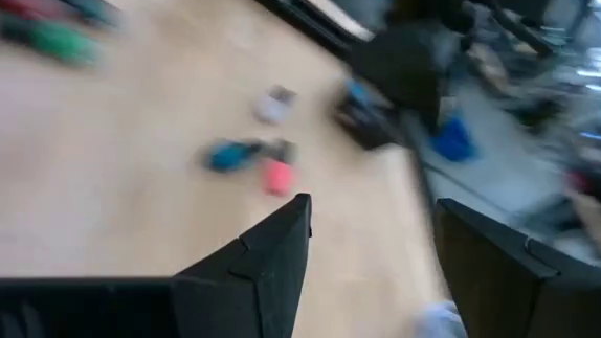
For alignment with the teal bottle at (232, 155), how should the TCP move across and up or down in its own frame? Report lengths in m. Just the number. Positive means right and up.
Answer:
[-0.098, -0.047]
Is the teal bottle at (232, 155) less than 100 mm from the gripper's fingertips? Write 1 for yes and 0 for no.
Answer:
0
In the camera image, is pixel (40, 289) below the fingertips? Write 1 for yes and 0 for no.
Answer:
1
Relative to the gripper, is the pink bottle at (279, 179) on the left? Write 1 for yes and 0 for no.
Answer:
1
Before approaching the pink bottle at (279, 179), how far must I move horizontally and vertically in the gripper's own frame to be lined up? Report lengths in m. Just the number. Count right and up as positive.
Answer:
[-0.064, -0.077]
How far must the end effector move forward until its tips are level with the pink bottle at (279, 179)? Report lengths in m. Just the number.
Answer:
0.188
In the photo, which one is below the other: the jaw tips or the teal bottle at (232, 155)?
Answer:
the jaw tips
